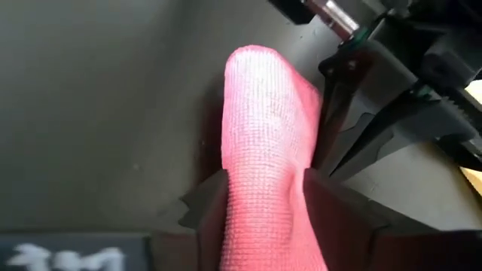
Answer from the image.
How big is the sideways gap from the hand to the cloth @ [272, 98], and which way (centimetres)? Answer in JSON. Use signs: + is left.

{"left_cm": -0.4}

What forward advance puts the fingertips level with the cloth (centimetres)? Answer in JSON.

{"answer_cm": 1.6}

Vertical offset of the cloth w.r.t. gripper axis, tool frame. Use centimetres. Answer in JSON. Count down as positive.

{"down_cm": -3.2}

